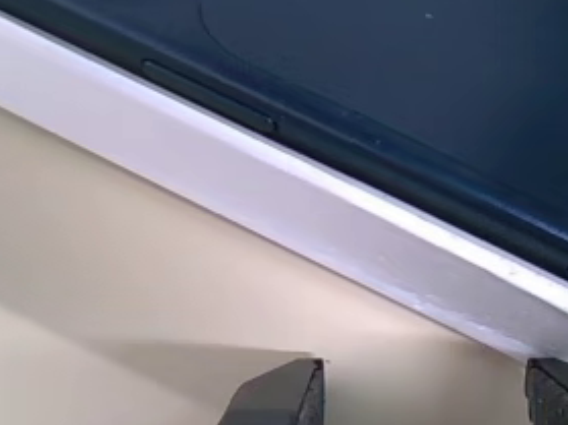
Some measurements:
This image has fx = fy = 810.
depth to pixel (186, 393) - 10 cm
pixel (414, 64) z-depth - 9 cm
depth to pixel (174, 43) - 9 cm
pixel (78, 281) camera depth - 11 cm
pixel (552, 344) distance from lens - 9 cm
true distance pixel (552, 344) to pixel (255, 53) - 5 cm
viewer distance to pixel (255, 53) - 9 cm
